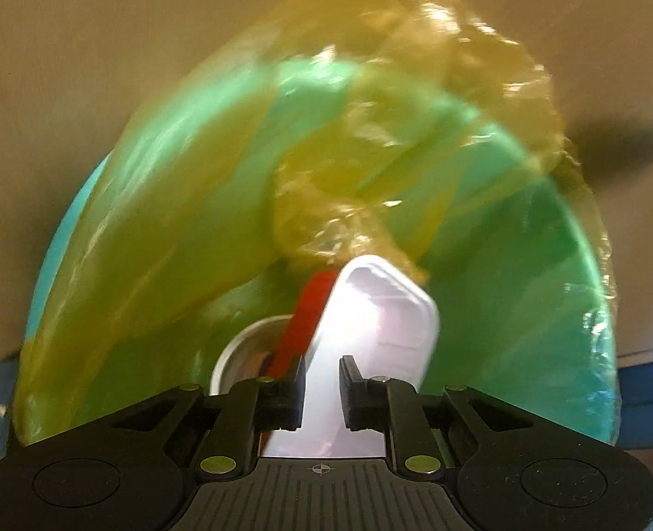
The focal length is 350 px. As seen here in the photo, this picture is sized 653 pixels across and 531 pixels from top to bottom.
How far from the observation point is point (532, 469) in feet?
0.17

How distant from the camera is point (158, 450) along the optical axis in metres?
0.06

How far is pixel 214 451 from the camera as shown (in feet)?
0.21

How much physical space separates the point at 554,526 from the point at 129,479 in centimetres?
7.6

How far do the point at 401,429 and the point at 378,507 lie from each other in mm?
27

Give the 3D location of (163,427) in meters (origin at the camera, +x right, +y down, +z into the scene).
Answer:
(-0.038, 0.037, 0.069)

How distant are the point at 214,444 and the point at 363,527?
3.7 centimetres

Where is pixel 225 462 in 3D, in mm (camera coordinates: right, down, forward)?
(-20, 39, 60)

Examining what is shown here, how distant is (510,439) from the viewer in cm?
6.3

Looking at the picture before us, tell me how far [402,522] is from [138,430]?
0.07 metres

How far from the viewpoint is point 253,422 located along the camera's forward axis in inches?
3.08

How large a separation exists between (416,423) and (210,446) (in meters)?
0.05

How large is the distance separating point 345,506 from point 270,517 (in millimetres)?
13

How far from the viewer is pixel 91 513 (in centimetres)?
3.8

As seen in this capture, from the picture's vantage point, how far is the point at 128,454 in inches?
2.24

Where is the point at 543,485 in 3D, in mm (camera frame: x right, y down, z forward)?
(41, 40, 47)

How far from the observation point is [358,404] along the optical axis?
104mm

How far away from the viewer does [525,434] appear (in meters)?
0.06
